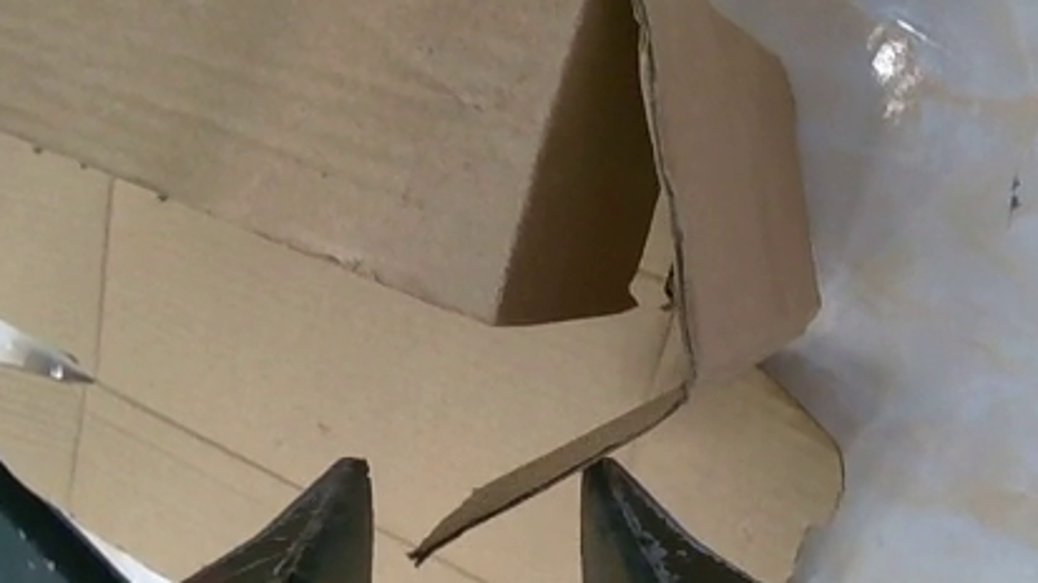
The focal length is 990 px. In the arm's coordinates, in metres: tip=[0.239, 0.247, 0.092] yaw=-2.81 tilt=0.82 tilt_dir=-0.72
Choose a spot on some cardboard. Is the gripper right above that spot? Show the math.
Cardboard: pixel (260, 96)
Spot straight below the gripper: (652, 376)
Error right in the image ≈ -0.027 m
Error up in the image ≈ 0.056 m
Image right, in the arm's axes = (cos(yaw), sin(yaw)) = (cos(-2.81), sin(-2.81)) = (-0.946, -0.326)
Image up, in the arm's axes = (-sin(yaw), cos(yaw)) = (0.326, -0.946)
Move = error right · image right + error up · image up = -0.027 · (-0.946, -0.326) + 0.056 · (0.326, -0.946) = (0.044, -0.044) m
New position = tip + move = (0.239, 0.247) + (0.044, -0.044) = (0.283, 0.203) m
Length of the move = √(0.044² + (-0.044)²) = 0.062 m
Lined up (within 0.02 m)? 0.062 ≥ 0.02, so no
